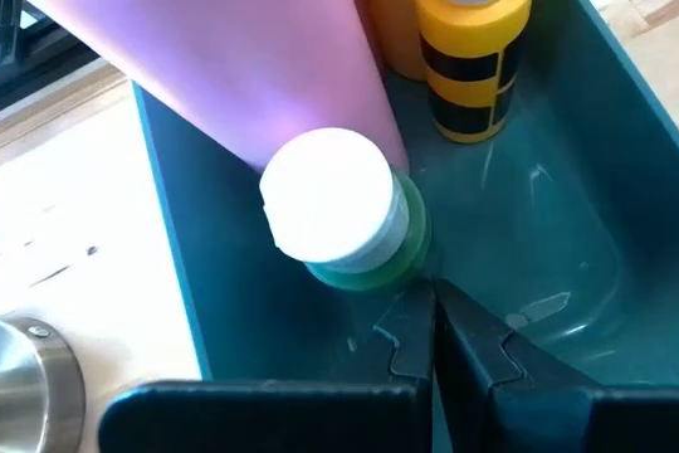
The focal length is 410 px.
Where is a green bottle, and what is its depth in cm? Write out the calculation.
Location: (350, 227)
Endpoints: (301, 260), (390, 168)
Span in pixels = sqrt((390 - 301)^2 + (260 - 168)^2) = 128 px
Actual span: about 2.4 cm
Distance from the camera = focal length * actual span / span in pixels = 410 * 2.4 / 128 = 7.7 cm
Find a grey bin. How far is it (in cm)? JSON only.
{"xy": [639, 189], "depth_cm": 13.7}
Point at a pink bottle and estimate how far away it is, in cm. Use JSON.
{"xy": [237, 76], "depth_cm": 7.4}
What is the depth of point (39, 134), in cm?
22.7
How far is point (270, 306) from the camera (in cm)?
13.0
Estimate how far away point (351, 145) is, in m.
0.08
